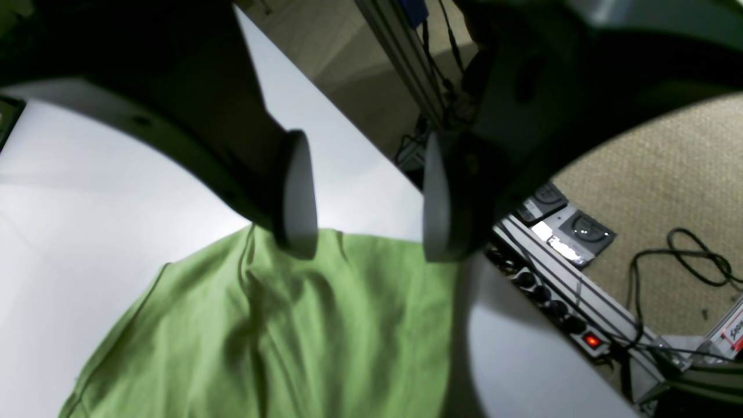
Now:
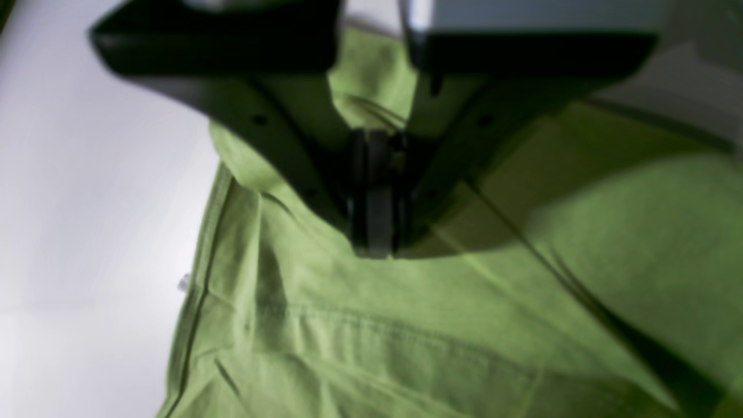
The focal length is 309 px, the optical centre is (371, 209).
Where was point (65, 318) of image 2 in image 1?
[65, 289]
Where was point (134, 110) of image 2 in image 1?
[161, 169]
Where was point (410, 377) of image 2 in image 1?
out of view
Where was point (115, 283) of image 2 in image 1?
[98, 290]
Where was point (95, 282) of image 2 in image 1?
[89, 279]
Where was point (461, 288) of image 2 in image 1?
out of view
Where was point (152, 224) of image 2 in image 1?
[131, 266]
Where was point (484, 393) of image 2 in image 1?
out of view
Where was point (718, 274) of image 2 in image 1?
out of view
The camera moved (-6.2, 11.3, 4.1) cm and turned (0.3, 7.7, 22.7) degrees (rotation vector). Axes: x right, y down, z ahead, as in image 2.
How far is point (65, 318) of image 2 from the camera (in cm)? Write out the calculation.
Match in image 1: (65, 289)
Lens distortion: small
Without the rotation = (65, 289) rotated by (-0.3, -7.7, -22.7) degrees = (38, 441)
Parallax in y = 441 − 318 = 123 px
Pixels from centre = 441 − 209 = 232 px
Depth = (focal length × move down − pixels from centre × move ahead) / parallax = (309 × 11.3 − 232 × 4.1) / 123 = (3491.7 − 951.2) / 123 = 2540.5 / 123 = 20.7 cm
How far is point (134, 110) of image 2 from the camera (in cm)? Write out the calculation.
Match in image 1: (161, 169)
Lens distortion: small
Without the rotation = (161, 169) rotated by (-0.3, -7.7, -22.7) degrees = (96, 269)
Parallax in y = 269 − 110 = 159 px
Pixels from centre = 269 − 209 = 60 px
Depth = (focal length × move down − pixels from centre × move ahead) / parallax = (309 × 11.3 − 60 × 4.1) / 159 = (3491.7 − 246) / 159 = 3245.7 / 159 = 20.4 cm
